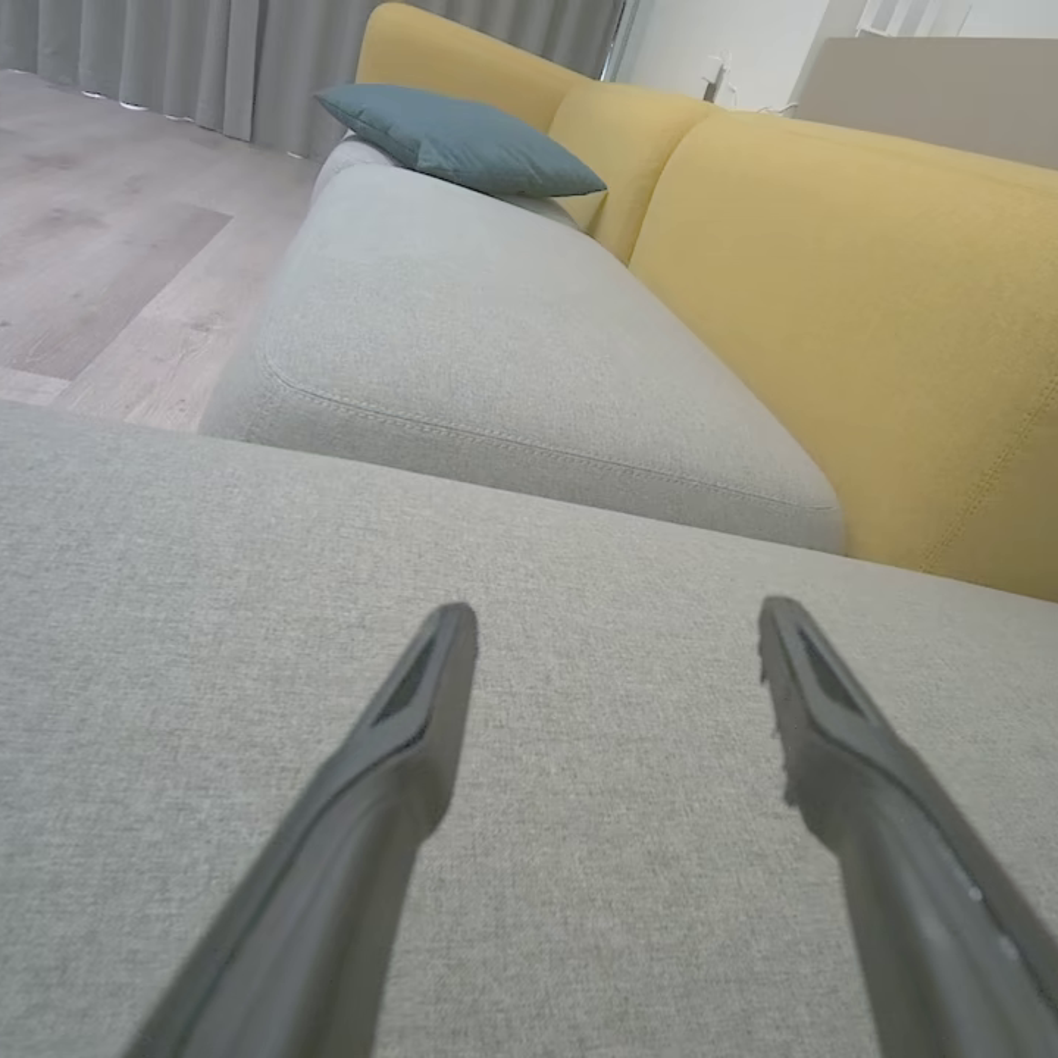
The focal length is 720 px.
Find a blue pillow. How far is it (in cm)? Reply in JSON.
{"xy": [459, 141], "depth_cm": 143.0}
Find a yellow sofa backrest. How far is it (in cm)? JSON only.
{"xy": [1014, 340], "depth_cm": 61.4}
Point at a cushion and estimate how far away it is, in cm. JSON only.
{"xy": [466, 354], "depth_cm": 59.6}
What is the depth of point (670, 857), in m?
0.21
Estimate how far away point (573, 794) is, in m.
0.22
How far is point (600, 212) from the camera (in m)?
1.72
